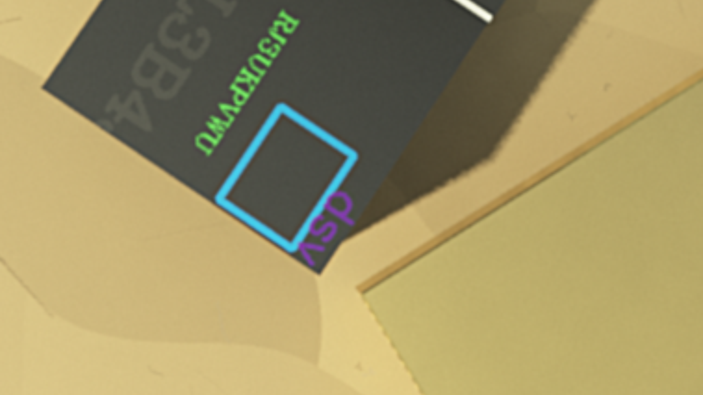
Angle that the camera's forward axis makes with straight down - 2°
